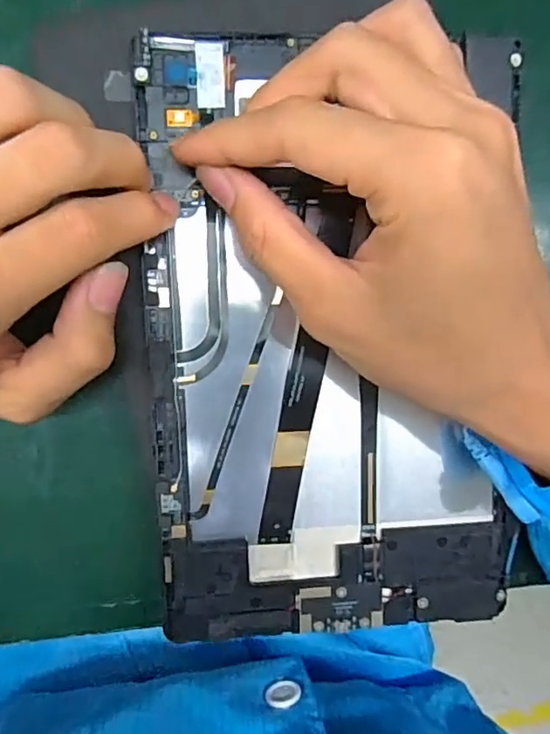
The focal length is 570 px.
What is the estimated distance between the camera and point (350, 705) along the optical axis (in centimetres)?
31.0

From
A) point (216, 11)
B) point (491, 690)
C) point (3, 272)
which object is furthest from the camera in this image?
point (491, 690)

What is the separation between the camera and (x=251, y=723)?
11.49 inches

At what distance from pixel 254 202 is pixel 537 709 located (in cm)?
121.7

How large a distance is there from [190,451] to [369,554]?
8.8cm

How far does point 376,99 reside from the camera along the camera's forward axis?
179mm

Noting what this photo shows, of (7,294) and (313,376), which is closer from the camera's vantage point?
(7,294)

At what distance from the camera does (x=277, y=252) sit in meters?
0.19

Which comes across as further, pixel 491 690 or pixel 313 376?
pixel 491 690

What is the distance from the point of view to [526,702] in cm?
107.4

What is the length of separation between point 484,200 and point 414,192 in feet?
0.07

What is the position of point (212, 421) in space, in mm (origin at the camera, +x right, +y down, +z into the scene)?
(-26, 23, 231)

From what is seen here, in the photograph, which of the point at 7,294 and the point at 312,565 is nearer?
the point at 7,294

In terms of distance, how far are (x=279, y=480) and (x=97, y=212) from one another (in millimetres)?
128

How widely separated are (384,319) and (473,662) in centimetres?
118.0

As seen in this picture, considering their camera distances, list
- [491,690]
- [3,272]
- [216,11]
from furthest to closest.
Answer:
[491,690] → [216,11] → [3,272]

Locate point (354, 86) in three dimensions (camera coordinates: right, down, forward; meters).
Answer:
(0.024, -0.087, 0.181)

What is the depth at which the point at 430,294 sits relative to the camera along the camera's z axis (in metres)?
0.18

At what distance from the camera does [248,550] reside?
0.779 feet

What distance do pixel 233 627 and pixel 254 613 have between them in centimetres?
1.1

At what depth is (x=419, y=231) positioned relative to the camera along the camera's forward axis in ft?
0.54

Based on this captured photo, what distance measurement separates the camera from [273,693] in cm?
31.2

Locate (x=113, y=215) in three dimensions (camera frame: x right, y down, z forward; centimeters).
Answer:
(-5.2, -4.8, 18.1)
